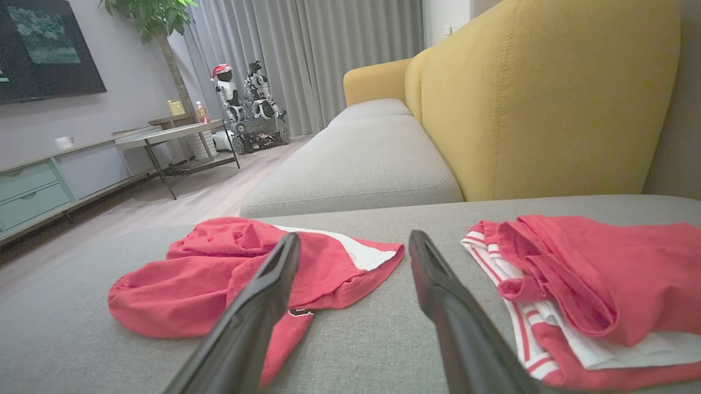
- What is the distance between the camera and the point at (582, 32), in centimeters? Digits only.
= 38.5
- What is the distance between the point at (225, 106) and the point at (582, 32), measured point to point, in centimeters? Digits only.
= 372.3
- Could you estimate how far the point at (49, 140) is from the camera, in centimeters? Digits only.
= 190.0
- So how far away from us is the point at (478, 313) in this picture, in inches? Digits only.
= 2.7
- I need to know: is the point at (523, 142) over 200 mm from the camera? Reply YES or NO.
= YES
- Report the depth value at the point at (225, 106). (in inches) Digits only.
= 132.6
